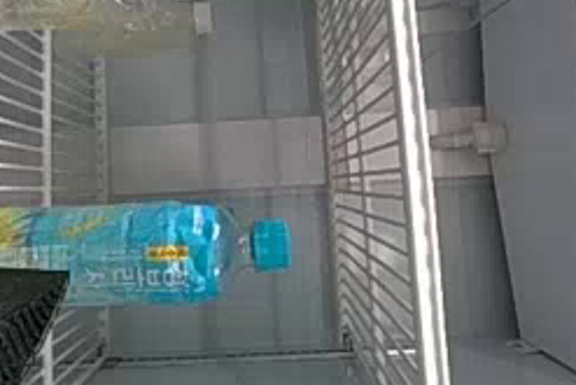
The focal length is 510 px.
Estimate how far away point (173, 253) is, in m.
0.294
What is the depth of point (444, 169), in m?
0.608
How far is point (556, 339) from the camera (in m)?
0.502
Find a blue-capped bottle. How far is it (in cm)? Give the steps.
Position in the image: (159, 253)
Opposite edges: (117, 205), (120, 303)
Size in the image = √((120 − 117)² + (303 − 205)²) = 98 px
True size ≈ 5.9 cm
Depth = focal length × true size / size in the image = 510 × 5.9 / 98 = 30.7 cm
